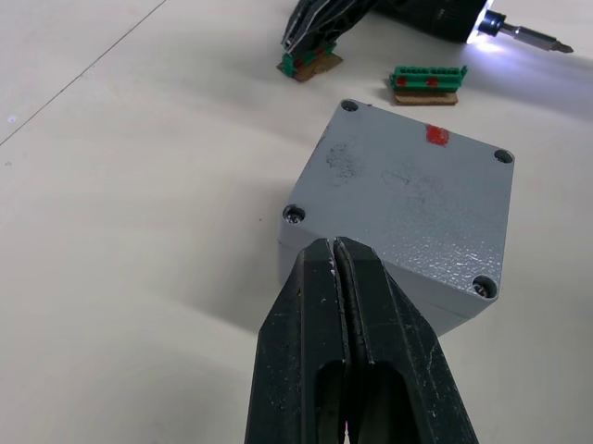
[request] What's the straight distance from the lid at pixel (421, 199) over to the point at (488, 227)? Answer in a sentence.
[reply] Going straight from the lid at pixel (421, 199) to the point at (488, 227) covers 2.5 centimeters.
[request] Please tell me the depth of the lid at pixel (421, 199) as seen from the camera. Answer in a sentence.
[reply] The scene depth at the lid at pixel (421, 199) is 12.4 centimeters.
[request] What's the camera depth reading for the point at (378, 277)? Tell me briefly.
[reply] The scene depth at the point at (378, 277) is 7.3 centimeters.
